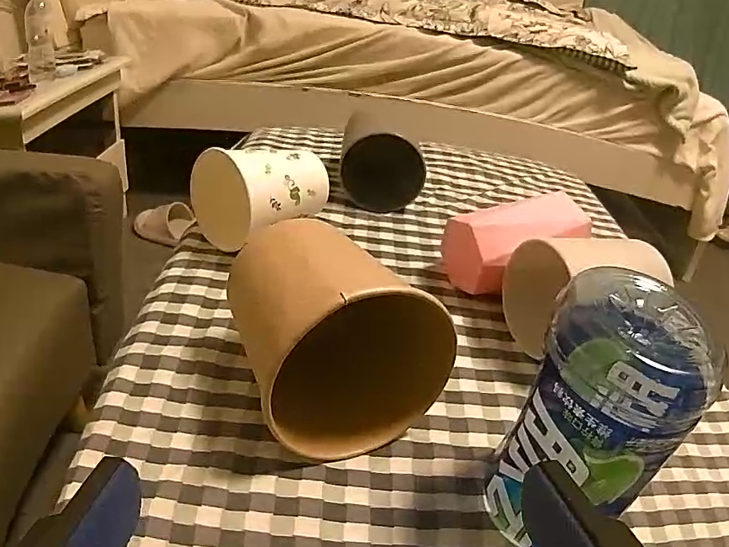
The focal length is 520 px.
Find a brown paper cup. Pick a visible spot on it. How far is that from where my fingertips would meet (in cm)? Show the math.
Where the fingertips would meet: at (328, 458), depth: about 13.1 cm
Brown paper cup: at (351, 352), depth: about 26.8 cm
Ahead = object depth - fingertip depth = 26.8 - 13.1 = 13.7 cm
Right of the fingertips: about 1.1 cm
Down from the fingertips: about -2.0 cm
Distance = sqrt(ahead^2 + right^2 + down^2) = sqrt(13.7^2 + 1.1^2 + (-2.0)^2) = 13.9 cm
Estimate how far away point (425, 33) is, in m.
1.160
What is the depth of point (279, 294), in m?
0.207
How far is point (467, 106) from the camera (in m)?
1.228
